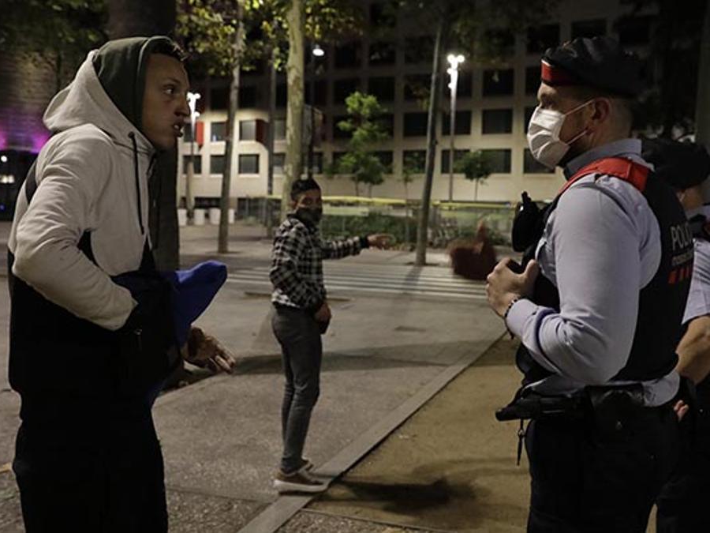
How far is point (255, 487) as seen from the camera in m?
4.65

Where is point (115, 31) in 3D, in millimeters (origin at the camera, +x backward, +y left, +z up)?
(-6655, 2098, 2053)

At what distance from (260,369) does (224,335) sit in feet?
7.31

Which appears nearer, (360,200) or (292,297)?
(292,297)

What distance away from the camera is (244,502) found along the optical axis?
438cm

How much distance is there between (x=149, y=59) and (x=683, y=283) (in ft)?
5.47

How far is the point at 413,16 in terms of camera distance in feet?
68.2

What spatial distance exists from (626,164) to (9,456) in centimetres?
455

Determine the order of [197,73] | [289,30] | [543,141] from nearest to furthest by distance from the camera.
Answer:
[543,141] < [289,30] < [197,73]

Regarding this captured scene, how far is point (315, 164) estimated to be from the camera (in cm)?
6385

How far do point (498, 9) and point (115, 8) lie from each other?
14705 millimetres

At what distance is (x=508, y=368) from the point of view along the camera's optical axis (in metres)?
8.47

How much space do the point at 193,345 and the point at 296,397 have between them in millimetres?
2226

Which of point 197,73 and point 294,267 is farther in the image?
point 197,73

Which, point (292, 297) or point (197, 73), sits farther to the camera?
point (197, 73)

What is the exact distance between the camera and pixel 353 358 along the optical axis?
8837mm

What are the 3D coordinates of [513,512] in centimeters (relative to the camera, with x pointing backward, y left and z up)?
(-438, -92, -143)

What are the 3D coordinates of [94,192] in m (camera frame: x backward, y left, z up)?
(-2.03, 0.70, 0.20)

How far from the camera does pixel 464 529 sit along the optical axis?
4.14m

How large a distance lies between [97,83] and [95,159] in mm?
288

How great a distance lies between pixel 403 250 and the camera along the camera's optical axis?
1121 inches

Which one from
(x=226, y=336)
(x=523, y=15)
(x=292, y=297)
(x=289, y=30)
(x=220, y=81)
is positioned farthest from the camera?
(x=220, y=81)

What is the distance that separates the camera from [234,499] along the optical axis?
442 centimetres
